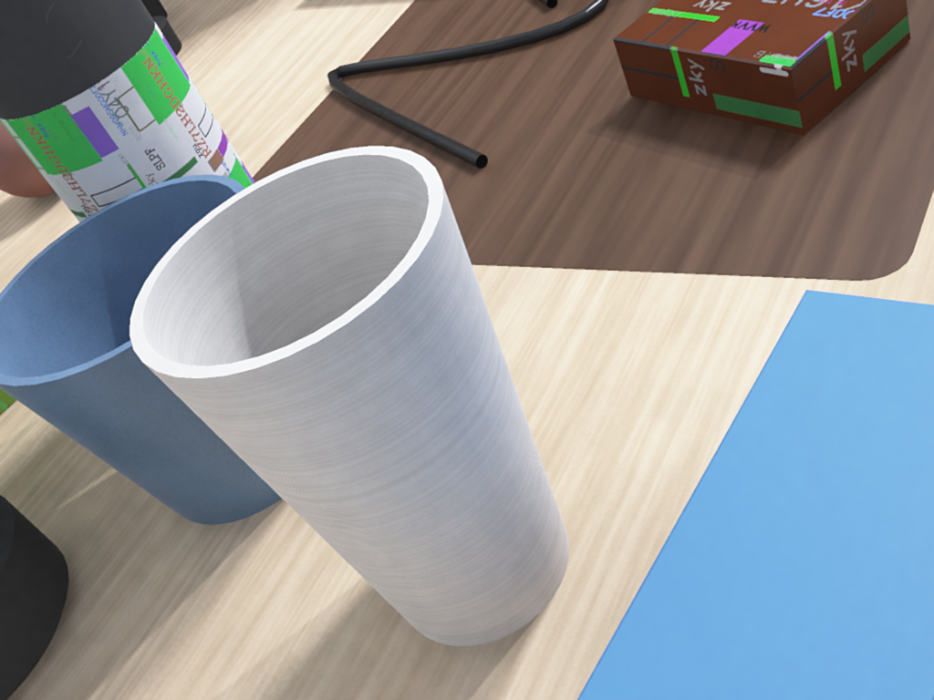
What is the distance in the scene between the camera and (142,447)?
0.285 m

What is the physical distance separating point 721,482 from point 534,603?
66mm

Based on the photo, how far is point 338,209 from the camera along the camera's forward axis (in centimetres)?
23.1

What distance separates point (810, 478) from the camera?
0.649 ft

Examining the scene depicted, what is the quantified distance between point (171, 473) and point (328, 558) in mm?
53

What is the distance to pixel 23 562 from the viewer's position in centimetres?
30.4

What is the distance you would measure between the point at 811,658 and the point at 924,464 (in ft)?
0.150

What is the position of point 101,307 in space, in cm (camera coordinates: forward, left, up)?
(33.4, 12.1, 1.4)

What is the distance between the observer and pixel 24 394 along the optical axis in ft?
0.884

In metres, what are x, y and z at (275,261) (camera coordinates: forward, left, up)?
(0.235, 0.045, 0.021)

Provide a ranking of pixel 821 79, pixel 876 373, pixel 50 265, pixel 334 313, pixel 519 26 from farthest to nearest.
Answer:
pixel 519 26
pixel 821 79
pixel 50 265
pixel 334 313
pixel 876 373

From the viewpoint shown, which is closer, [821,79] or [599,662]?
[599,662]

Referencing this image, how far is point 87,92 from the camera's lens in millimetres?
311

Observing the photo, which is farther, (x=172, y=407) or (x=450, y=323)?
(x=172, y=407)

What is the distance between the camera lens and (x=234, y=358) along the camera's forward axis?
0.754 ft

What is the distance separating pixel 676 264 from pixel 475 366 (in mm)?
143

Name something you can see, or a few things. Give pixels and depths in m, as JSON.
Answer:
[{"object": "box", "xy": [760, 56], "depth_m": 0.345}]

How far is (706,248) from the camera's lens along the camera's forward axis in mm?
327
